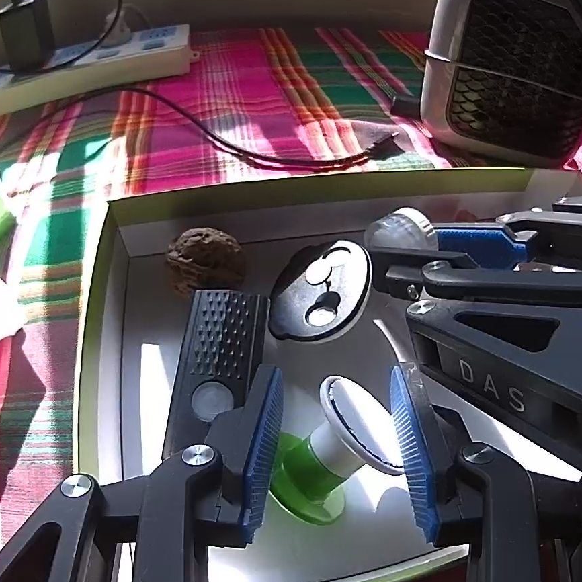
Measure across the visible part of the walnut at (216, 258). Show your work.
True size ≈ 2.9 cm
Opposite edges: (167, 266), (244, 254)
Apparent size = sqrt((244 - 167)^2 + (266 - 254)^2) = 78 px
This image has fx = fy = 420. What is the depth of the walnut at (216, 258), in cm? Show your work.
Depth = focal length * true size / apparent size = 420 * 2.9 / 78 = 15.6 cm
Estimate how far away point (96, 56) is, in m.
0.28
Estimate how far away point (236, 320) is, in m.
0.13
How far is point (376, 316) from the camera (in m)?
0.17
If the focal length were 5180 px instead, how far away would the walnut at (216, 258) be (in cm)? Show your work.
Depth = focal length * true size / apparent size = 5180 * 2.9 / 78 = 192.6 cm
